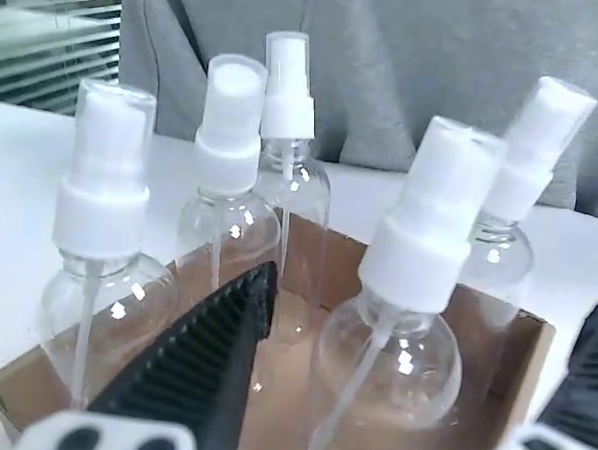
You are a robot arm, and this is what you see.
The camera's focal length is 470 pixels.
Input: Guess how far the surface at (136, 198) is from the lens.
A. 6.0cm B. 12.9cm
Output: B.
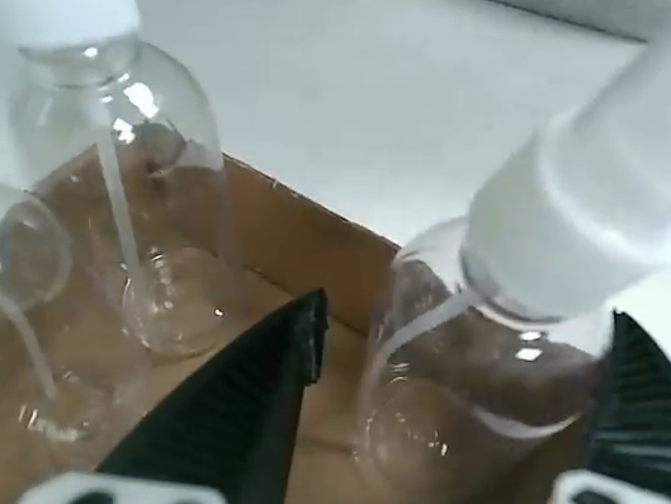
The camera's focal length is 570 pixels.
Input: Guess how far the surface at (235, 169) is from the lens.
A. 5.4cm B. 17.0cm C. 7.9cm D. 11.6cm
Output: B.
